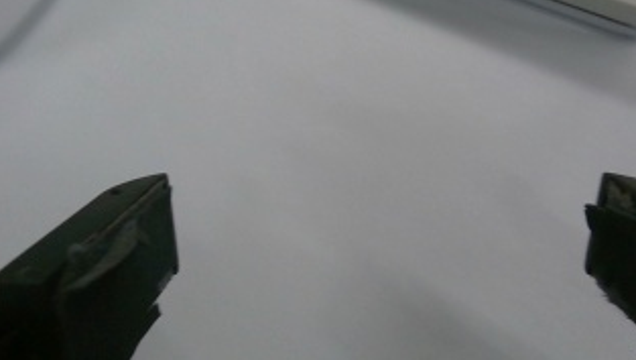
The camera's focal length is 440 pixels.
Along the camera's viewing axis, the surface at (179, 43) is 0.22 m out.
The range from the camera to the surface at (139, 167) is 0.18 m.
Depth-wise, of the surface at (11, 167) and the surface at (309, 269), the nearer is the surface at (309, 269).
